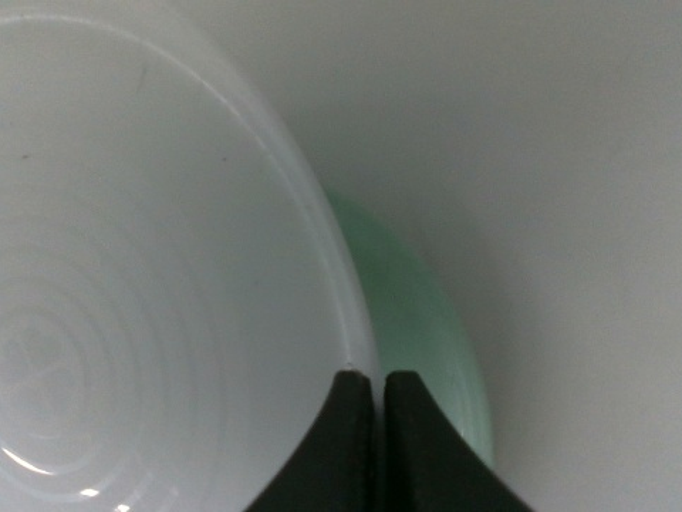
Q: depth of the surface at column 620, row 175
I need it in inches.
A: About 7.9 inches.
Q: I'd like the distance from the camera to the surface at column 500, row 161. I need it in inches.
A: About 8.3 inches.
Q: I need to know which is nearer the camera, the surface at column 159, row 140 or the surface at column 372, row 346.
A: The surface at column 159, row 140.
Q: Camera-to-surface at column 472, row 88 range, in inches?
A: About 8.5 inches.
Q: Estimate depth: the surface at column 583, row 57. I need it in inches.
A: About 8.2 inches.
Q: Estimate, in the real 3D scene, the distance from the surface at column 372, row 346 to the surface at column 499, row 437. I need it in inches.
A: About 2.6 inches.
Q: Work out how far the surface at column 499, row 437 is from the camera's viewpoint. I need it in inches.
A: About 8.0 inches.
